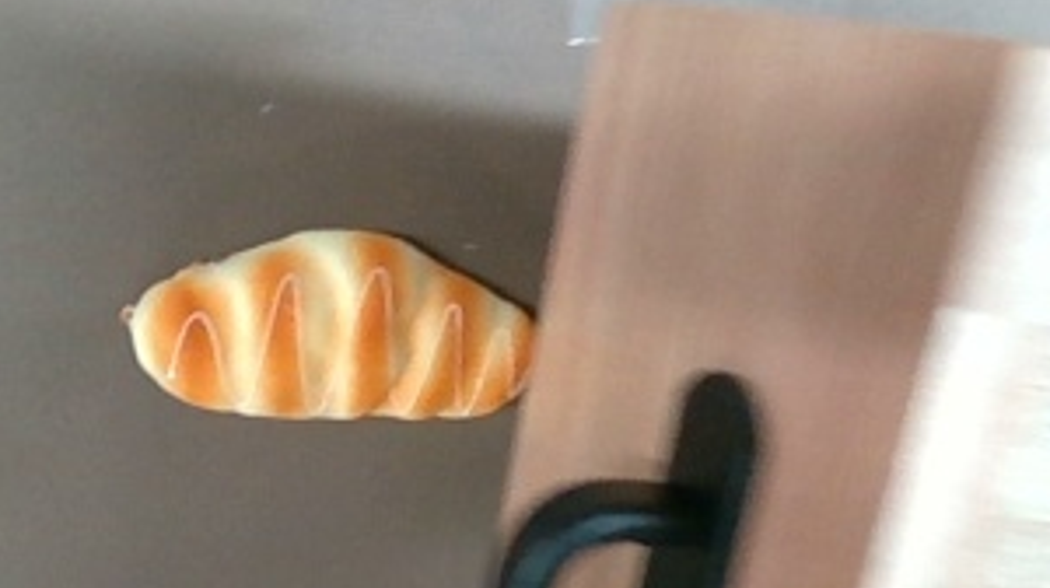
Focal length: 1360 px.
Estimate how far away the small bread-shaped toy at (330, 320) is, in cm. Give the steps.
Real span ≈ 5.9 cm
Edge pixels: (328, 419), (332, 234)
Span in the image = sqrt((332 - 328)^2 + (419 - 234)^2) = 185 px
Depth = focal length * real span / span in the image = 1360 * 5.9 / 185 = 43.4 cm
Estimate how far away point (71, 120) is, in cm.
41.3
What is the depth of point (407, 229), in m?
0.459
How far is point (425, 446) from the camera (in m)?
0.488
